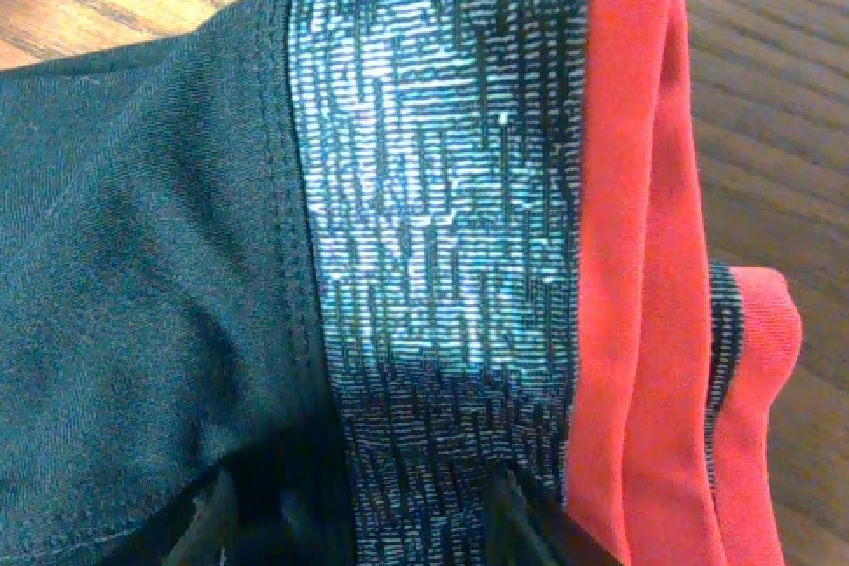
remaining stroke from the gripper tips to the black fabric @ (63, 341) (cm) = 2.2
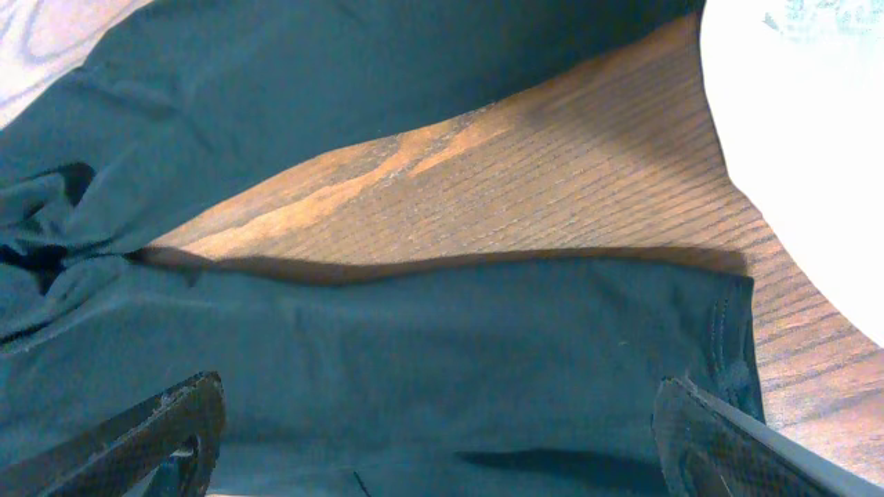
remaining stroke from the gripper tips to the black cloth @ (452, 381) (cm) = 10.9
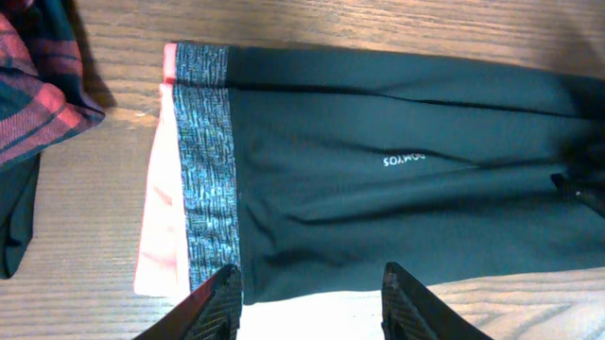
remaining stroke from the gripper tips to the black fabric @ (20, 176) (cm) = 11.6
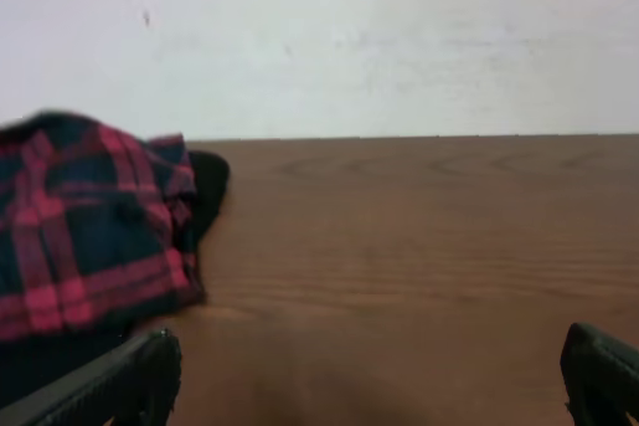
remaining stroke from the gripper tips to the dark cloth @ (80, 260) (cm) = 14.0
